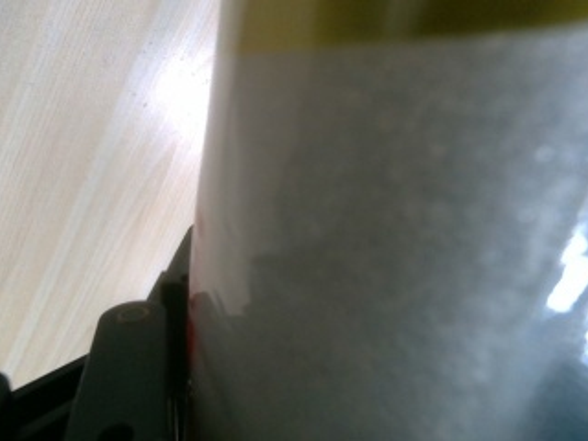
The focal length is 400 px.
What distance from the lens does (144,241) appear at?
0.989 ft

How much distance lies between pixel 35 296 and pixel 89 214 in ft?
0.190

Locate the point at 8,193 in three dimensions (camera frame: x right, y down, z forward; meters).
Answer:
(-0.135, -0.013, 0.179)

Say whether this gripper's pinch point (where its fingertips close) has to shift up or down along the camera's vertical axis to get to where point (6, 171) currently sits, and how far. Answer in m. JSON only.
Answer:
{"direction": "up", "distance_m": 0.029}

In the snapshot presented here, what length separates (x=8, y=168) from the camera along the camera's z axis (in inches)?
6.84

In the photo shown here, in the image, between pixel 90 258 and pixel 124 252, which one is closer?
pixel 90 258

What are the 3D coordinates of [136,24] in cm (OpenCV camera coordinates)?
(-8.2, -10.1, 20.1)

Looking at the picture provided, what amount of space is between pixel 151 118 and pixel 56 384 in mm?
211

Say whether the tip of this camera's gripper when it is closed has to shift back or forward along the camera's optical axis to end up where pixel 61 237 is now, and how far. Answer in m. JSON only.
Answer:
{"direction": "forward", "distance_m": 0.110}

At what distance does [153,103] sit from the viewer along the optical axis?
24.0 centimetres

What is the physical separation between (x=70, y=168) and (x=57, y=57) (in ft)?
0.192

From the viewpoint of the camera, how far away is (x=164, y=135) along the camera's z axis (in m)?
0.264

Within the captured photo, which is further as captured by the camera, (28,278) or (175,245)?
(175,245)

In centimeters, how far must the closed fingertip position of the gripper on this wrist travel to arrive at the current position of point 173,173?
20.7

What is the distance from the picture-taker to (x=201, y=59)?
0.858 ft

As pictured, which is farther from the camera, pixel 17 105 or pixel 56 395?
pixel 17 105

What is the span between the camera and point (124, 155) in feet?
0.780

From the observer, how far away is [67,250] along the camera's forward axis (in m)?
0.232

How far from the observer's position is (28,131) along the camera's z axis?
17.4cm

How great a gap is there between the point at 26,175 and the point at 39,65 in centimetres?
5.3

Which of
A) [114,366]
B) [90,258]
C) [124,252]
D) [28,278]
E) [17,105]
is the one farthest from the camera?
[124,252]

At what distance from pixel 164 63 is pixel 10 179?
10.8cm

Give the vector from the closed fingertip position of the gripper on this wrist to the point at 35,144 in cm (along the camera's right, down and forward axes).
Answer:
(-12.4, -4.3, 6.8)

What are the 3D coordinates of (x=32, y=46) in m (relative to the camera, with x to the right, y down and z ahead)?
(-0.109, -0.073, 0.159)

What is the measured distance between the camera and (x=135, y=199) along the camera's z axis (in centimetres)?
26.7

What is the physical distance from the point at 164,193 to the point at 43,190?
0.345 feet

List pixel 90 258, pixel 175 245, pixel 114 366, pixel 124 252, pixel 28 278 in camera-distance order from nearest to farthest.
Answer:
pixel 114 366, pixel 28 278, pixel 90 258, pixel 124 252, pixel 175 245
